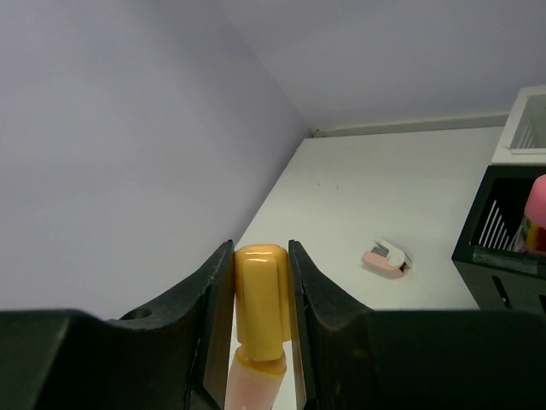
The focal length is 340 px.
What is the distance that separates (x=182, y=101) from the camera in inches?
25.24

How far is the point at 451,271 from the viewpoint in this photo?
417 mm

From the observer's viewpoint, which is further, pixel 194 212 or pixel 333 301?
pixel 194 212

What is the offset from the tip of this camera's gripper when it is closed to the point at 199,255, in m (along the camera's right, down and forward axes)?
(-0.151, 0.081, 0.551)

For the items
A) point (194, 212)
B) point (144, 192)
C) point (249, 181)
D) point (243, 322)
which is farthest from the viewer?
point (249, 181)

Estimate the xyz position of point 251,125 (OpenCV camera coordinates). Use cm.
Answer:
(-5.2, -18.2, 74.6)

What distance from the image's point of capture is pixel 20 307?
1.691ft

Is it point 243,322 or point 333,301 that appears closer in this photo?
point 333,301

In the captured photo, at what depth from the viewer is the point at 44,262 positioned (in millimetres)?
529

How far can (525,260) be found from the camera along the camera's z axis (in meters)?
0.255

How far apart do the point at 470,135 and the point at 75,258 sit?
670 mm

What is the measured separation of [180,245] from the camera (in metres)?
0.671

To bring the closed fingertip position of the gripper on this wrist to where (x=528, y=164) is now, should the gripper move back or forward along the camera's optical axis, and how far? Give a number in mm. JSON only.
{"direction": "forward", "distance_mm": 152}

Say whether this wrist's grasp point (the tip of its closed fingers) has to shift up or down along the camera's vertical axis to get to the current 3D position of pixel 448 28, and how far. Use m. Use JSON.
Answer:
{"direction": "up", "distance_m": 0.271}

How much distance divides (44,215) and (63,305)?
6.00 inches

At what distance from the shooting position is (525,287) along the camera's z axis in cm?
26.6

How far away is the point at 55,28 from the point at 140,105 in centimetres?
15.7

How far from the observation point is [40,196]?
1.692 ft

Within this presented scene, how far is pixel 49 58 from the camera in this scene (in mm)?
504

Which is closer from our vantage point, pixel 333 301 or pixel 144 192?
pixel 333 301

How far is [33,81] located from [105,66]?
10.7 centimetres

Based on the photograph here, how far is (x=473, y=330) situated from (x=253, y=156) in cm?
74.2

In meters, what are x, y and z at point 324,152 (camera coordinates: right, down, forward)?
(0.109, -0.120, 0.738)

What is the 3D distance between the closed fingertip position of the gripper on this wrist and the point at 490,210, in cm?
26.7

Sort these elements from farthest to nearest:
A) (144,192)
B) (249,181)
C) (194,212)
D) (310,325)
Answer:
(249,181) → (194,212) → (144,192) → (310,325)

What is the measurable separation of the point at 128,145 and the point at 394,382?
0.632 metres

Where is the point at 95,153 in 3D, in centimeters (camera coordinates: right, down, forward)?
(-29.9, -9.0, 55.7)
